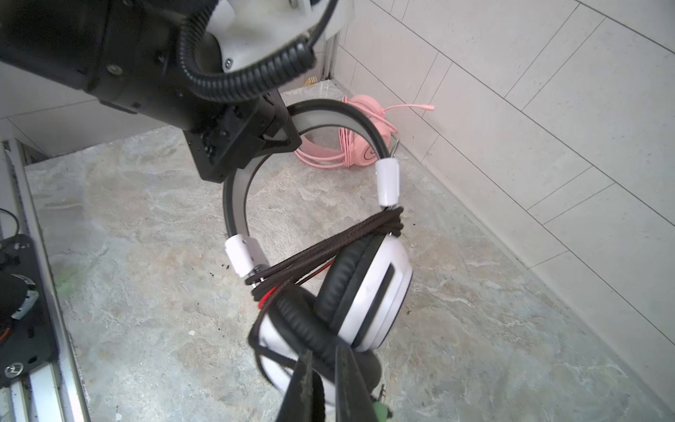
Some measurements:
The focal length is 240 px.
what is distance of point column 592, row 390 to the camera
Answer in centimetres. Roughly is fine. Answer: 41
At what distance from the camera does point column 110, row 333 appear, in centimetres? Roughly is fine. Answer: 33
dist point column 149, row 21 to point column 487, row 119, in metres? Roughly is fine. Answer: 0.55
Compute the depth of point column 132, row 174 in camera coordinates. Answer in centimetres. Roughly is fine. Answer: 45
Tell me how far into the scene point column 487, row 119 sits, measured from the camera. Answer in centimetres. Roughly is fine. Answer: 47
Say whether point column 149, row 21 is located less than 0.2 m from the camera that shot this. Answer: Yes.
